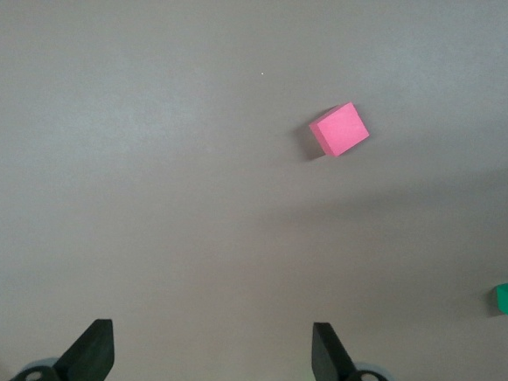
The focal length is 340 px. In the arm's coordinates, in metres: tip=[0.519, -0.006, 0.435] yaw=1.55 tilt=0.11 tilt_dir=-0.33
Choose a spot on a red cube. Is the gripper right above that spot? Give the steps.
Red cube: at (339, 128)
Where the gripper would land: (237, 200)
Gap right in the picture ≈ 0.158 m
Gap up in the picture ≈ 0.117 m
Picture right, in the arm's axes = (cos(yaw), sin(yaw)) = (cos(1.55), sin(1.55)) = (0.021, 1.000)
Picture up, in the arm's axes = (-sin(yaw), cos(yaw)) = (-1.000, 0.021)
Move = gap right * picture right + gap up * picture up = 0.158 * (0.021, 1.000) + 0.117 * (-1.000, 0.021) = (-0.114, 0.160) m
Goal = tip + move = (0.519, -0.006) + (-0.114, 0.160) = (0.405, 0.154) m
Distance to move = sqrt((-0.114)^2 + 0.160^2) = 0.196 m
Lined up (within 0.02 m)? 0.196 >= 0.02, so no
